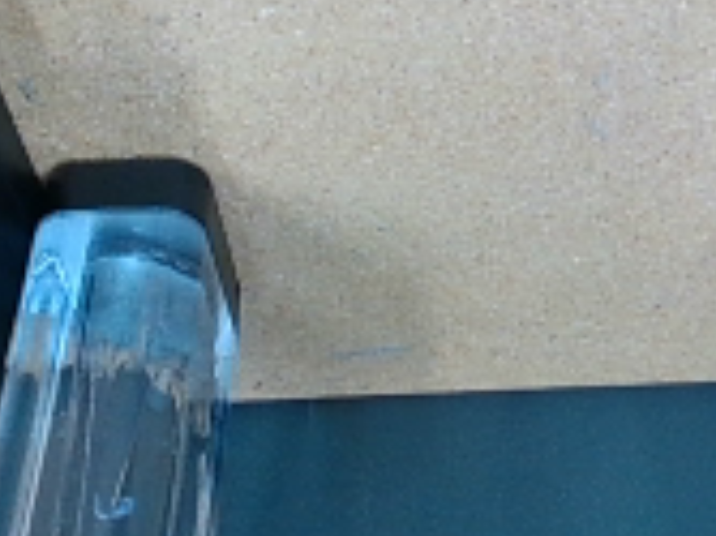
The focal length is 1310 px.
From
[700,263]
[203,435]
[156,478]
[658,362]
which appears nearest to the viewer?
[156,478]

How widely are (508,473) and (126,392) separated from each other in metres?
0.260

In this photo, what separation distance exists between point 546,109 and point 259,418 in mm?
284

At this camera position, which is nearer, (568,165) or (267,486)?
(568,165)

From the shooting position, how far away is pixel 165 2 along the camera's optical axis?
0.521 metres

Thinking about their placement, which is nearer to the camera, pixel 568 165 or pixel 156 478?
pixel 156 478

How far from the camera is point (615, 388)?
736mm

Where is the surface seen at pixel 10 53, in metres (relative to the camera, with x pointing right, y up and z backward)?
(-0.144, 0.089, -0.546)

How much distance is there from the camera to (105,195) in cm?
58.6

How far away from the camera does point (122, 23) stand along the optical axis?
53.1cm

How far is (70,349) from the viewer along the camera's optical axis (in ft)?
1.808

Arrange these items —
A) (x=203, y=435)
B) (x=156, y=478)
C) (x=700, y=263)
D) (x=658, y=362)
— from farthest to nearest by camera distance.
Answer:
(x=658, y=362)
(x=700, y=263)
(x=203, y=435)
(x=156, y=478)

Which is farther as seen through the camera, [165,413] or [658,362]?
[658,362]

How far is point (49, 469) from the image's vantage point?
52.0cm

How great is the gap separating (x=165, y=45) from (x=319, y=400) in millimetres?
279

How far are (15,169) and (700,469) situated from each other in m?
0.391

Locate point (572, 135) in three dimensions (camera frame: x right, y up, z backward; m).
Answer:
(0.094, 0.058, -0.574)

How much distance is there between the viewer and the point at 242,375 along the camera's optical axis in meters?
0.736

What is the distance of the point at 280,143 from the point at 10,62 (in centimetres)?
12.0

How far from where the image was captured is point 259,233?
2.088ft

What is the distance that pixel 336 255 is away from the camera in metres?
0.647

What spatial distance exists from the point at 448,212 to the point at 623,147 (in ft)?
0.292

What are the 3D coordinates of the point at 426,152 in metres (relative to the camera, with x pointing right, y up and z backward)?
(0.031, 0.052, -0.586)
